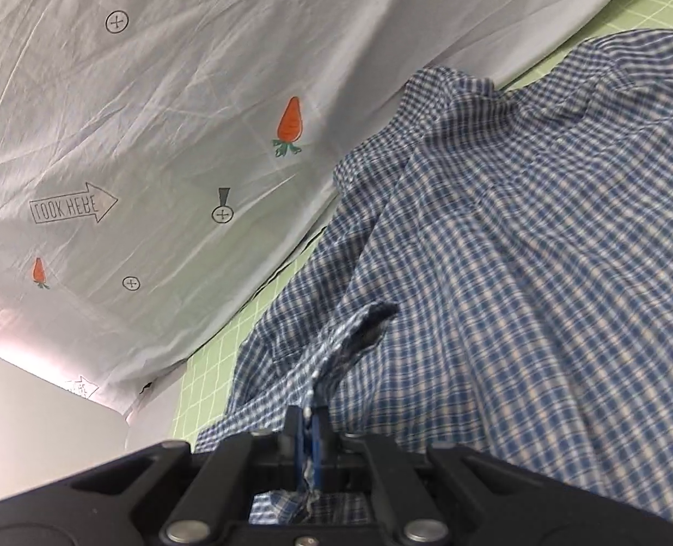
the spot at pixel (540, 28) z-depth: 35.0 cm
shallower of the spot at pixel (279, 533) and the spot at pixel (622, 413): the spot at pixel (279, 533)
the spot at pixel (540, 28) / the spot at pixel (279, 533) distance: 49.7 cm
the spot at pixel (441, 270) camera range: 29.2 cm
the spot at pixel (499, 444) distance from viewpoint: 18.5 cm
more distant of the spot at pixel (456, 221) / the spot at pixel (13, 312): the spot at pixel (13, 312)
d(the spot at pixel (13, 312), the spot at pixel (441, 270)): 75.9 cm
